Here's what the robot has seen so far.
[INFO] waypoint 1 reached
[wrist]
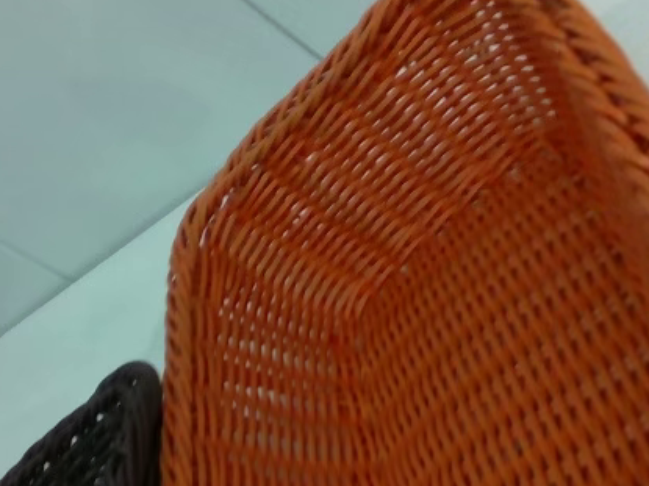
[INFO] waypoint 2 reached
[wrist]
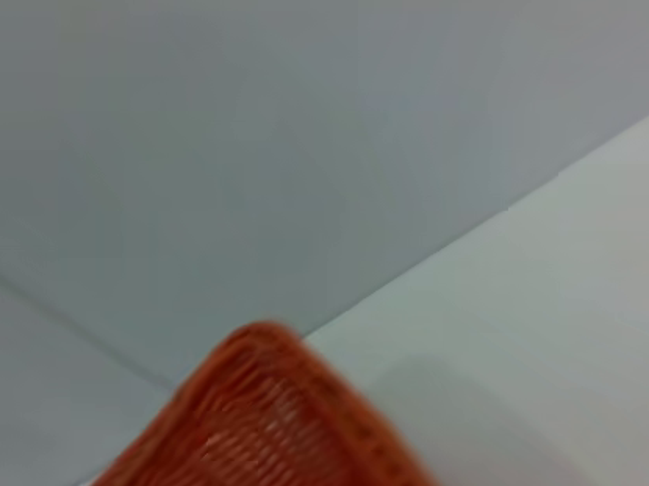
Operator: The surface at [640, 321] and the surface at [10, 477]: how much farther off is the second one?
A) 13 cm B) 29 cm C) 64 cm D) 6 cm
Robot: B
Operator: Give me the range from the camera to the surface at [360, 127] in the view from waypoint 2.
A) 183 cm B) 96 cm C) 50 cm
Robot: C
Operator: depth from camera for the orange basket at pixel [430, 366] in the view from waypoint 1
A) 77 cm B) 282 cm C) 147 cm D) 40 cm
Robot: D
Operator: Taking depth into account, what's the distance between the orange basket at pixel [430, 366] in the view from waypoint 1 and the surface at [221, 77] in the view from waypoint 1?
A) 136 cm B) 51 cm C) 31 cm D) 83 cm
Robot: C
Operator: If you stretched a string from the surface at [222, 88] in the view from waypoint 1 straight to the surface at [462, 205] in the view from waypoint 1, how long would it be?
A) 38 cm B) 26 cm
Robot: B
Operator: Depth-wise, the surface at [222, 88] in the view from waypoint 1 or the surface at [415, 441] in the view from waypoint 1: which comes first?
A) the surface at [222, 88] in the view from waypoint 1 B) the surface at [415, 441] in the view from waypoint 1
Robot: B
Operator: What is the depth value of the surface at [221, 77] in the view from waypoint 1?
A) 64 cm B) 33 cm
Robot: A
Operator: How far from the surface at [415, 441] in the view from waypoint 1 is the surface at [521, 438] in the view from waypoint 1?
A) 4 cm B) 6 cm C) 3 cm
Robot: B
